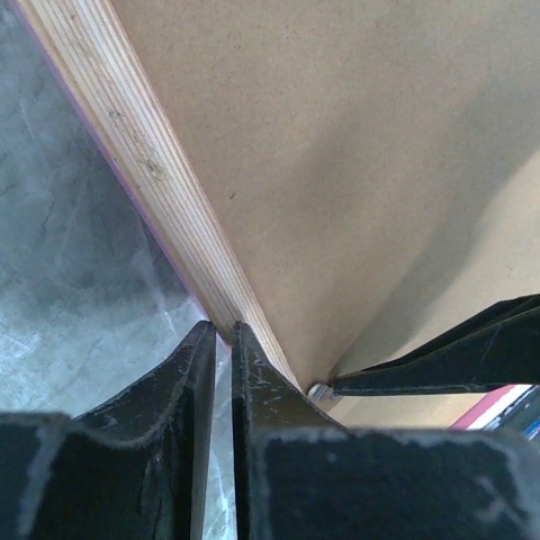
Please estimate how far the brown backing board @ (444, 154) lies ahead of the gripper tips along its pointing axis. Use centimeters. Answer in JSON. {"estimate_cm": 6.3}
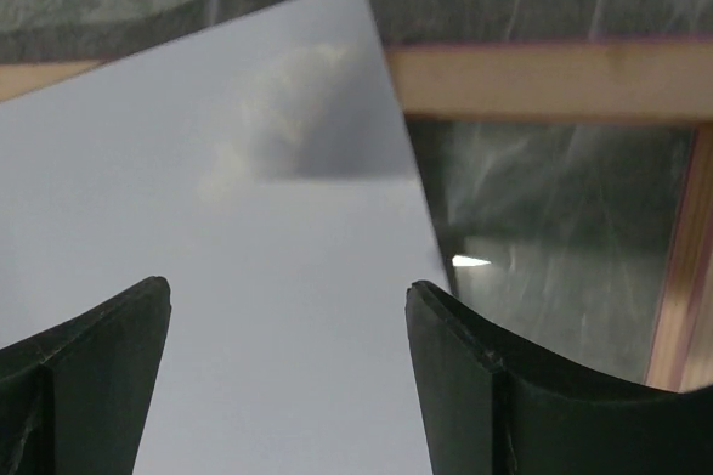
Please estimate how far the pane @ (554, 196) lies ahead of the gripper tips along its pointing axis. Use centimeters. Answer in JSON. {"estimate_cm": 1.9}
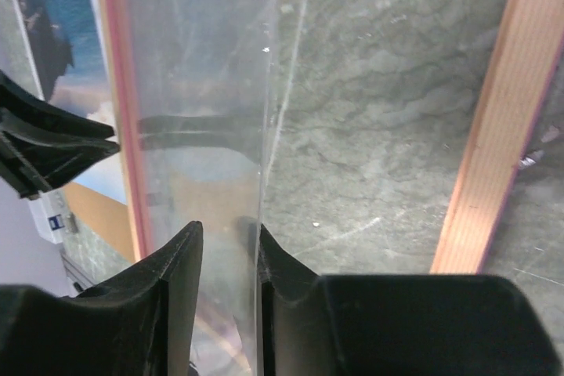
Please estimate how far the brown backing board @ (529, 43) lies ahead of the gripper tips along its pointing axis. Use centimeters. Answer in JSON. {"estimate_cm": 4.2}
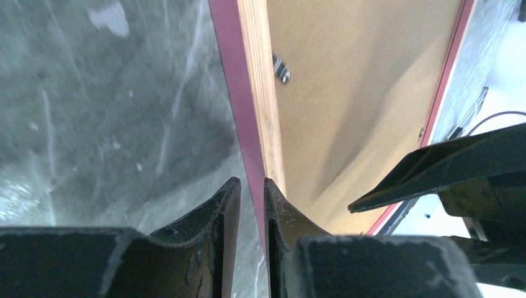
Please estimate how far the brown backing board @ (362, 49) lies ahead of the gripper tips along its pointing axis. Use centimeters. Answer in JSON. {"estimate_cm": 11.1}
